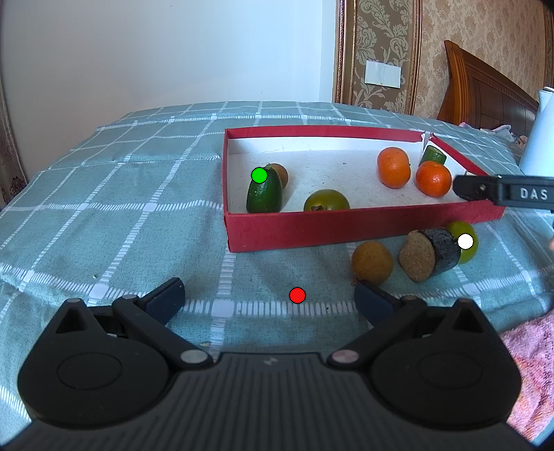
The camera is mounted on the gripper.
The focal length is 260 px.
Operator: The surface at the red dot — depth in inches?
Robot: 6.0
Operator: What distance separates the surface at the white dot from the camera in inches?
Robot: 6.1
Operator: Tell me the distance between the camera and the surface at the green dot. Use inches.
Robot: 8.0
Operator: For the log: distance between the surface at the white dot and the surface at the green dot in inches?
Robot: 6.8
